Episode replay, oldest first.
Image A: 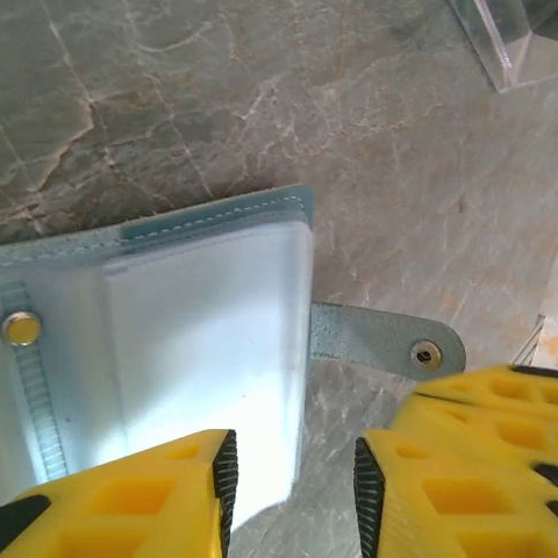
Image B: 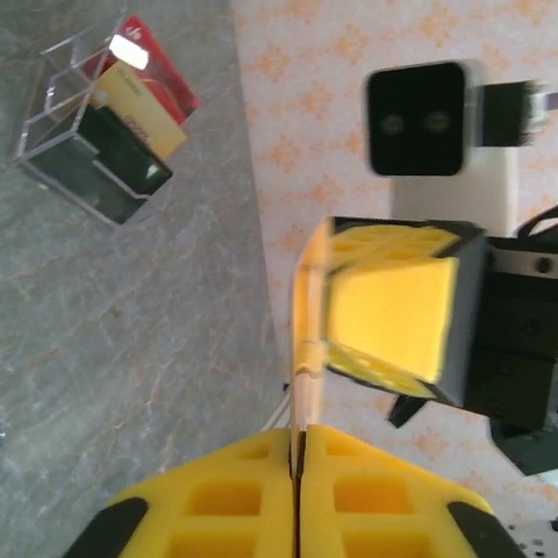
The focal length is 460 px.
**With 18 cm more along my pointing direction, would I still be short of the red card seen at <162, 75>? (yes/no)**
Yes

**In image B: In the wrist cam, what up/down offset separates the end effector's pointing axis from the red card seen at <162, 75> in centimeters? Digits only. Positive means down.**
-6.1

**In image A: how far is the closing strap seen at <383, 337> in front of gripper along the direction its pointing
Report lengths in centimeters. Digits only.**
5.3

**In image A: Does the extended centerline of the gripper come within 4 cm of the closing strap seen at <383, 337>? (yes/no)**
Yes

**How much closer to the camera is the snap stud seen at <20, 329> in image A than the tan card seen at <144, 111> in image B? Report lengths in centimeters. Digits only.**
25.9

